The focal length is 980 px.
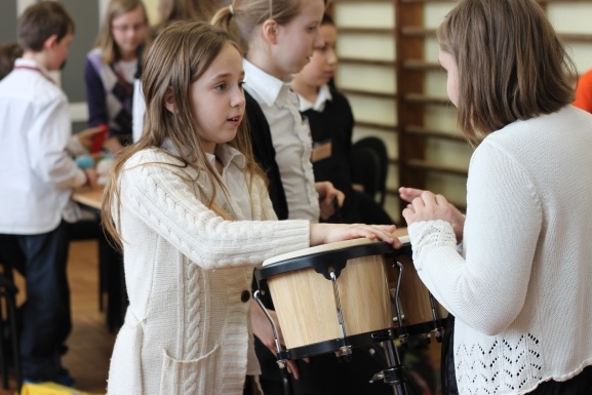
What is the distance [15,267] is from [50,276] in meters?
0.24

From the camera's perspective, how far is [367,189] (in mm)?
5016

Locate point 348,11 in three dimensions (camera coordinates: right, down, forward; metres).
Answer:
(0.34, -1.21, 6.34)

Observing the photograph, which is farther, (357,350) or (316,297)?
(357,350)

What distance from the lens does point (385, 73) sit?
20.1 ft

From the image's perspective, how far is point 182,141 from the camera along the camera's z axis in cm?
212

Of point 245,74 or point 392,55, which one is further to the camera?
point 392,55

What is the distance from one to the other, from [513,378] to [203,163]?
0.81 meters

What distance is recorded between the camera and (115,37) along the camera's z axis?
521 cm

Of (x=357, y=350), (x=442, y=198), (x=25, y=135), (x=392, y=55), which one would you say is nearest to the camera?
(x=442, y=198)

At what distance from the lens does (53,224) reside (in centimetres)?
416

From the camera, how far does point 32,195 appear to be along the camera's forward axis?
4.09 metres

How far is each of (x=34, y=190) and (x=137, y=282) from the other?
2.14 metres

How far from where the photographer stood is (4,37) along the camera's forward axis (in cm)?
763

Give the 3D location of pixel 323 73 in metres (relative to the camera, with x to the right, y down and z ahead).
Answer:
(0.11, -0.49, 3.87)

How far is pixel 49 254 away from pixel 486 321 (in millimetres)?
2898

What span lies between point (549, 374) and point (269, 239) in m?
0.59

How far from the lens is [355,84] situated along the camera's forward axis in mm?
6398

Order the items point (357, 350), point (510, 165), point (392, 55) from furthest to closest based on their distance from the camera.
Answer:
point (392, 55) → point (357, 350) → point (510, 165)

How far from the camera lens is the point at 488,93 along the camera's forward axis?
171 centimetres

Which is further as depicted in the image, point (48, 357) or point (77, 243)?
point (77, 243)

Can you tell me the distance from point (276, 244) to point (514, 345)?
50 cm

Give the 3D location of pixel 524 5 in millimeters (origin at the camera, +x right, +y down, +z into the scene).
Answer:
(400, -336, 1711)
